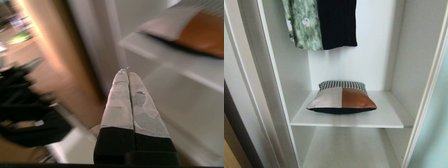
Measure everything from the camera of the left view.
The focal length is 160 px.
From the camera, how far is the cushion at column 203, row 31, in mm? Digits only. 674
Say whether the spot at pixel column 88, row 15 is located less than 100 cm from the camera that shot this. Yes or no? yes
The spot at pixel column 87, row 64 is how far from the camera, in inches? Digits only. 41.3
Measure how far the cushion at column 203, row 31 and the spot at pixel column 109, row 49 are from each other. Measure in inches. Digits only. 18.7
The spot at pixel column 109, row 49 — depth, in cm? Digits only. 90.2
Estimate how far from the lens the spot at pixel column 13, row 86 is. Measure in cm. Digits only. 60.2
